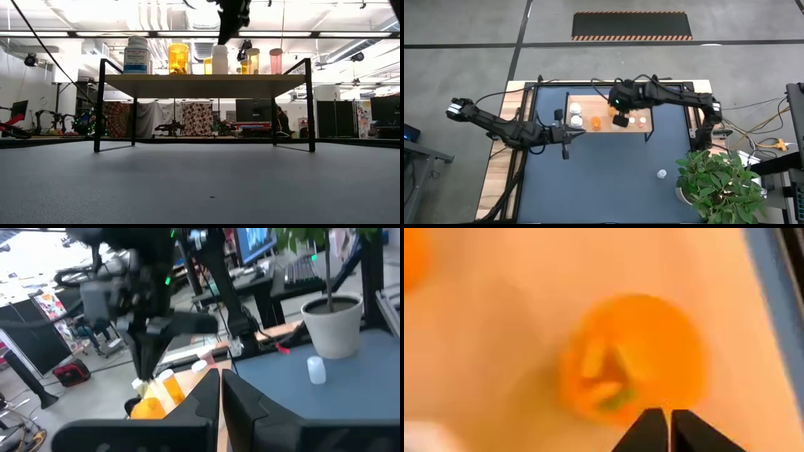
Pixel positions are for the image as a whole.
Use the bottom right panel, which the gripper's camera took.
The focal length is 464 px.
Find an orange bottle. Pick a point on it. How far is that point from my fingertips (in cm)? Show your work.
Where the fingertips would meet: at (678, 433), depth ≈ 10.9 cm
Orange bottle: at (630, 370), depth ≈ 20.5 cm
Forward = object depth − fingertip depth = 20.5 − 10.9 = 9.6 cm
Right of the fingertips ≈ -1.2 cm
Down from the fingertips ≈ -1.2 cm
Total distance = √(forward² + right² + down²) = √(9.6² + (-1.2)² + (-1.2)²) = 9.7 cm
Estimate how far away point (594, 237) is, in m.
0.218
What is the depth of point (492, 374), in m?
0.195
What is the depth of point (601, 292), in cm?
21.5
